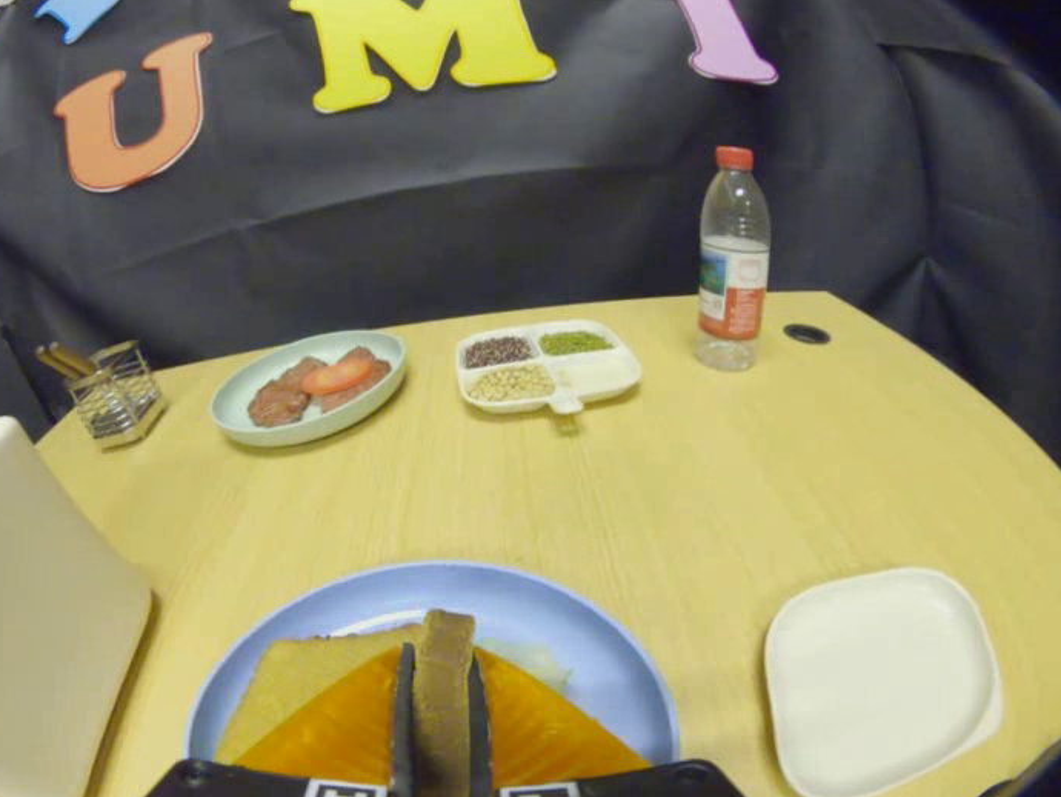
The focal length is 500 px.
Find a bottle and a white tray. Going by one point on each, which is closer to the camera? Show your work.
Bottle: at (735, 240), depth ≈ 33.3 cm
White tray: at (592, 376), depth ≈ 40.8 cm
Depths: 33.3 < 40.8
Closer: bottle
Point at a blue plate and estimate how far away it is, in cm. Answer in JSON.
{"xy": [525, 610], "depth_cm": 21.5}
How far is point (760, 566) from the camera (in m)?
0.227
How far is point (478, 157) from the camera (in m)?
0.595
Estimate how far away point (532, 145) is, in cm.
58.1
